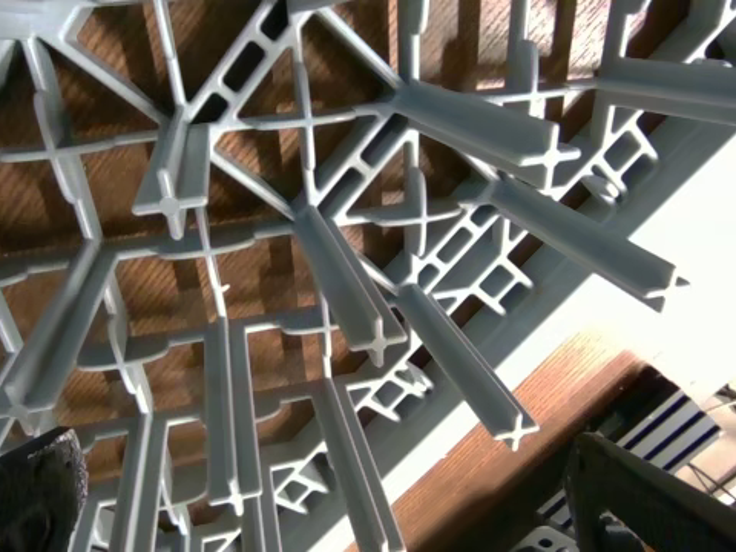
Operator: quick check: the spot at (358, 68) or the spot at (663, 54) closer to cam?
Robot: The spot at (358, 68), it seems.
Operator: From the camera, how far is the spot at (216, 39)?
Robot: 15.2 centimetres from the camera.
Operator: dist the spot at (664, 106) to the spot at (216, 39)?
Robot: 14.2 centimetres
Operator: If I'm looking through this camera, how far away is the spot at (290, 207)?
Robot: It's roughly 17.1 centimetres from the lens.
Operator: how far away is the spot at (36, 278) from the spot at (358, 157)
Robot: It's about 12.3 centimetres.
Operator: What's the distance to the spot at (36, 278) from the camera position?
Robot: Estimated at 16.8 centimetres.
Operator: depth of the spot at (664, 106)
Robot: It's about 16.4 centimetres away.
